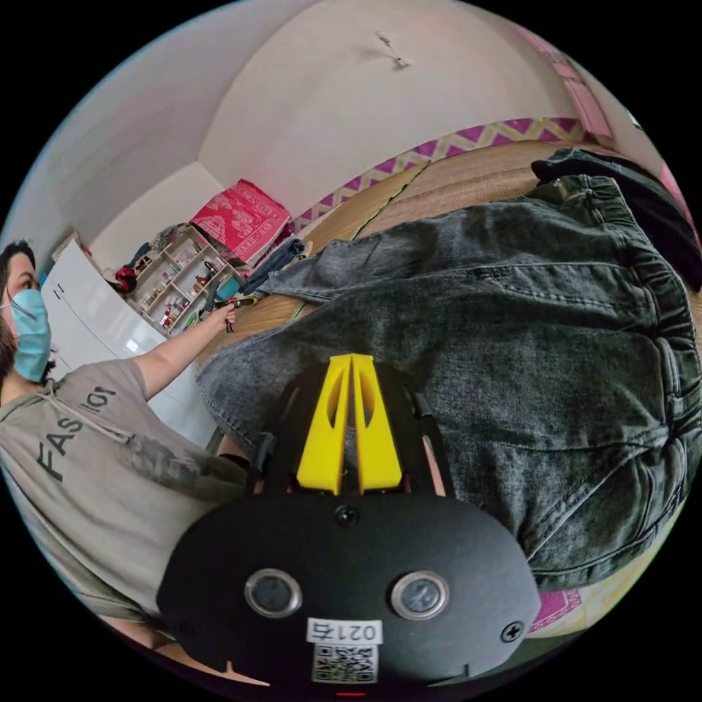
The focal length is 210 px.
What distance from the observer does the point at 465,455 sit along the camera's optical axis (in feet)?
0.554

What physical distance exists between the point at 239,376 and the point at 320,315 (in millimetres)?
336

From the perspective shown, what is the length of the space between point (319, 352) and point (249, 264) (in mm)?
3100

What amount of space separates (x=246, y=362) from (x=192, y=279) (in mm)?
3197

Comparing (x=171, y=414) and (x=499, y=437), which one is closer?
(x=499, y=437)

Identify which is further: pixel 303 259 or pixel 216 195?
pixel 216 195

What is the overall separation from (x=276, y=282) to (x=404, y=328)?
882mm

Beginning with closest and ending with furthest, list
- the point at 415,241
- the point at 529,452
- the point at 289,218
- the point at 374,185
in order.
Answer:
the point at 529,452
the point at 415,241
the point at 374,185
the point at 289,218

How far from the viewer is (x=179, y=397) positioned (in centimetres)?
225.4

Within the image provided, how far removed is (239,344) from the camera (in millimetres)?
712

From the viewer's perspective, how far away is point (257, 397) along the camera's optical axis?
453 millimetres

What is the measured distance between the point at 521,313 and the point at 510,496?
19.0cm

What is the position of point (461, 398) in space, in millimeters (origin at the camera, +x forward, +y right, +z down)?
(201, 112, 41)

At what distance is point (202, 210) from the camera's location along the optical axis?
214.2 cm

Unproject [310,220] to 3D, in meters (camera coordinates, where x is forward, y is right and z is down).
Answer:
(2.771, -0.689, -2.138)

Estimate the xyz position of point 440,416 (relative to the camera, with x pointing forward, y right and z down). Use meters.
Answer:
(0.201, 0.089, 0.060)

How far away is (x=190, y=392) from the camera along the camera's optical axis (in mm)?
2357

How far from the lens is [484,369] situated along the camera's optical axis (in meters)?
0.203

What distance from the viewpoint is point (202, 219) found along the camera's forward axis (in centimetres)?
218.0

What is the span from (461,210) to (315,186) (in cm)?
277.5

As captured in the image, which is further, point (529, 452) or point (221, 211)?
point (221, 211)

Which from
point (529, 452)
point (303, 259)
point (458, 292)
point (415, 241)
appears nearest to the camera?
point (529, 452)

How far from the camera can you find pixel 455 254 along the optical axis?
0.346 metres
